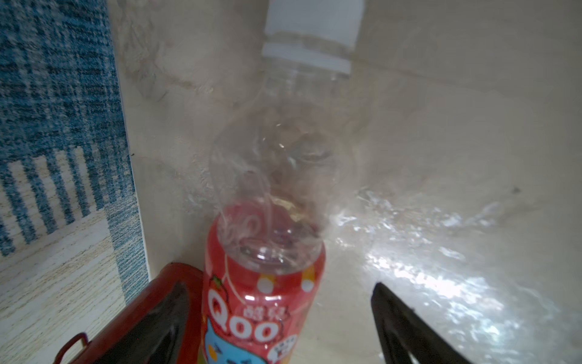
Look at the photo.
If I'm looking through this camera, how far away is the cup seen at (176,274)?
roughly 0.182m
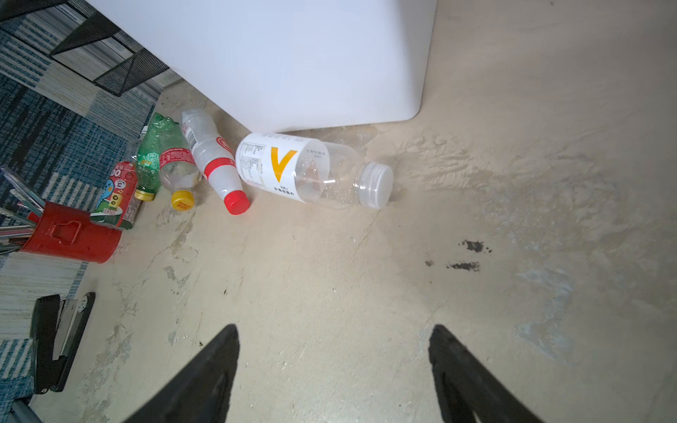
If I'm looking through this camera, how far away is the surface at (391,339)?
roughly 0.206m
